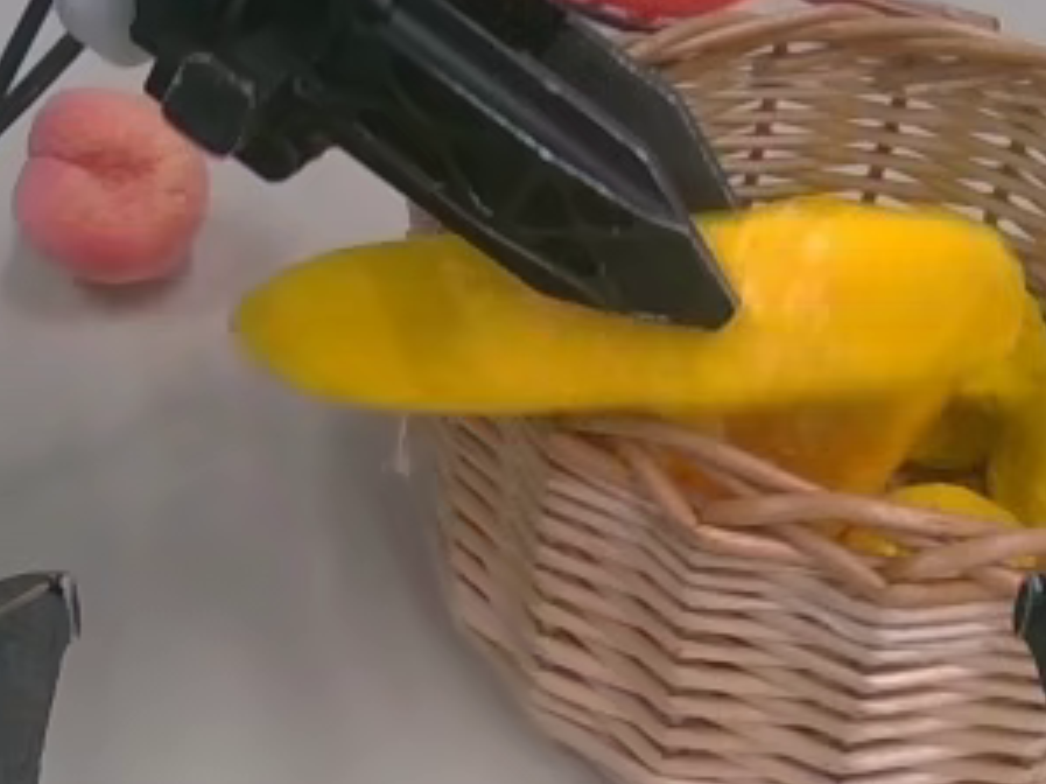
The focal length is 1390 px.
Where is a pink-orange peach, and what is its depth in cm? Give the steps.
Location: (113, 187)
Endpoints: (24, 168), (203, 213)
Span in pixels = sqrt((203 - 24)^2 + (213 - 168)^2) = 185 px
Physical span: about 5.0 cm
Depth = focal length * physical span / span in pixels = 1390 * 5.0 / 185 = 37.6 cm
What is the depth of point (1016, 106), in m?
0.36
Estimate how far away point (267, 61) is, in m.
0.19
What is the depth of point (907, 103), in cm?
36.2
